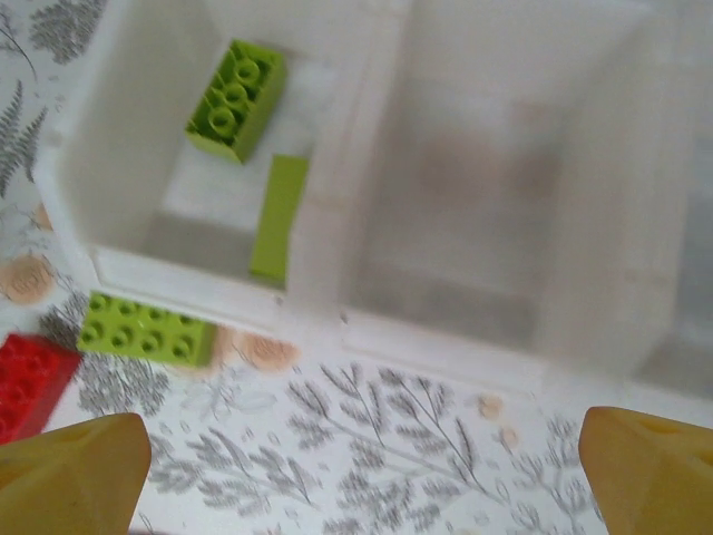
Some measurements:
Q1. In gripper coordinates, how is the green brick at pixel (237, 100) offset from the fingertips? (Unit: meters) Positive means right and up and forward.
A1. [-0.069, 0.053, 0.194]

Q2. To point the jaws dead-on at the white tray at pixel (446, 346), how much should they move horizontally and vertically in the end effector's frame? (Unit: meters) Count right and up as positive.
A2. [0.037, -0.039]

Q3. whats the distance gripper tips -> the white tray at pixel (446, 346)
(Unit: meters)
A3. 0.102

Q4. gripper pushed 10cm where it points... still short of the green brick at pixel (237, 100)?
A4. yes

